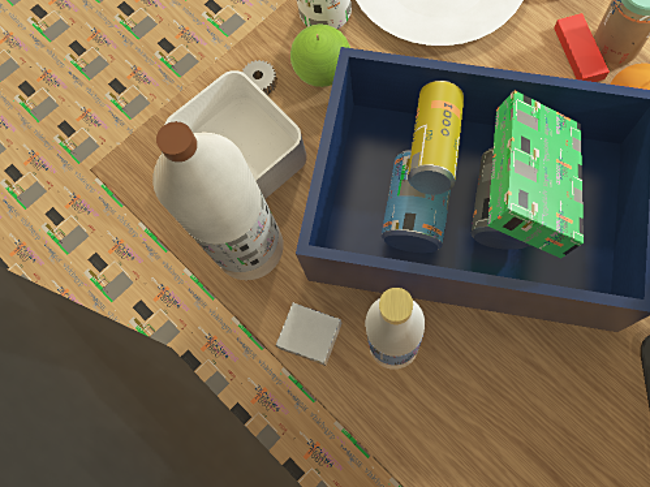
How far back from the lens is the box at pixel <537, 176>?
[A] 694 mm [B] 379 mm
[A] 694 mm
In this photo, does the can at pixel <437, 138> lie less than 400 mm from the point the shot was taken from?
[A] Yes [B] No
[B] No
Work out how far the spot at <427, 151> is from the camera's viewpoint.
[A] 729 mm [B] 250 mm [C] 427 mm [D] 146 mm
[A] 729 mm
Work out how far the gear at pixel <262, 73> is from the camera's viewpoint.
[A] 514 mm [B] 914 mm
[B] 914 mm
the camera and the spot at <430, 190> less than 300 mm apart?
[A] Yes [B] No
[B] No
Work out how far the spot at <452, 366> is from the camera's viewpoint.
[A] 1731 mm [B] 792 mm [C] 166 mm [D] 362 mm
[B] 792 mm
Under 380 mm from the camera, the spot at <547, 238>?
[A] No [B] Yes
[A] No
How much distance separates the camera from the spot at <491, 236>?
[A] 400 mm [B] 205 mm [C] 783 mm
[C] 783 mm
